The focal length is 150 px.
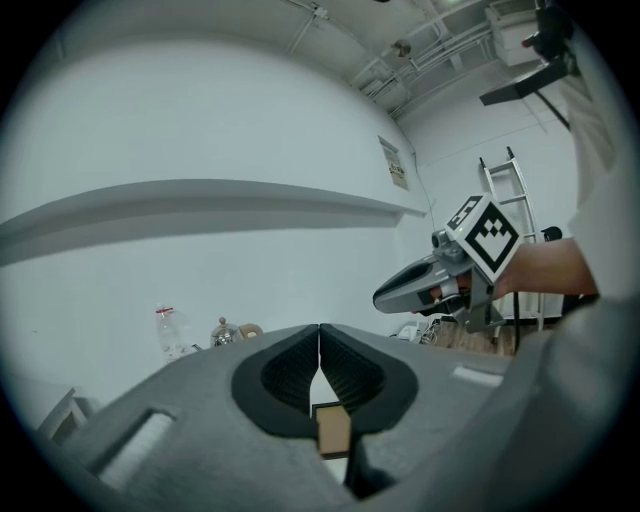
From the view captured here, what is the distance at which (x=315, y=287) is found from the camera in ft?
2.640

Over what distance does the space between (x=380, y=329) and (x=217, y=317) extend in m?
1.121

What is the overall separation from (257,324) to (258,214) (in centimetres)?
50.9

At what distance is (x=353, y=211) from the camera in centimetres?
104.0

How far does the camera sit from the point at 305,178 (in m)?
0.647

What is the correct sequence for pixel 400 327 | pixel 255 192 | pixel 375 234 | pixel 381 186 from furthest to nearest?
pixel 400 327
pixel 375 234
pixel 381 186
pixel 255 192

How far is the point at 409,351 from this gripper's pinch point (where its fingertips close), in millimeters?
62

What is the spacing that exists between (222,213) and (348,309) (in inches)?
34.39

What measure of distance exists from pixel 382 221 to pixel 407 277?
1.158 meters

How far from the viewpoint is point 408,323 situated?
131.4 centimetres

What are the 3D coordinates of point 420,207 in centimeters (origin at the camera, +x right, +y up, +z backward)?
(112.9, 53.1, -148.1)

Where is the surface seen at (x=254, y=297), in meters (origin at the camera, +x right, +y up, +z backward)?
(-0.292, -0.191, -0.626)

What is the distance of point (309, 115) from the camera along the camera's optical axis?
719mm

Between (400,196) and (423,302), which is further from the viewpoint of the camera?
(400,196)

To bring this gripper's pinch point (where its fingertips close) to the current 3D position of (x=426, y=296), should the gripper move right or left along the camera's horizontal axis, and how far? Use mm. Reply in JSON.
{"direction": "right", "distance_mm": 112}

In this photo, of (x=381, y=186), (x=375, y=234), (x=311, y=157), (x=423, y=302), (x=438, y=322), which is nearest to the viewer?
(x=423, y=302)

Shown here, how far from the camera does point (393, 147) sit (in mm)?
1361

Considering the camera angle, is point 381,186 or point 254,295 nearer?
point 254,295

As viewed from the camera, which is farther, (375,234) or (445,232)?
(375,234)

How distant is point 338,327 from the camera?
98 millimetres

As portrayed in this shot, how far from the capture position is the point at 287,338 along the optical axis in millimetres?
82

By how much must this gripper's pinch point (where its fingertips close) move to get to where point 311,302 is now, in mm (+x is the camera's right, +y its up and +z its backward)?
(-55, -203, -670)

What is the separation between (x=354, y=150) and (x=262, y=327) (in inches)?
46.90

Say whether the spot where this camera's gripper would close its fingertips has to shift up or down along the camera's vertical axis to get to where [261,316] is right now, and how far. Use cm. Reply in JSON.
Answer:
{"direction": "down", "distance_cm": 22.8}

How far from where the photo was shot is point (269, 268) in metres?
0.678

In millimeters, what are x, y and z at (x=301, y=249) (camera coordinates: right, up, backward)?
(-98, 26, -781)

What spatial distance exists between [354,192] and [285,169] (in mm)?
420
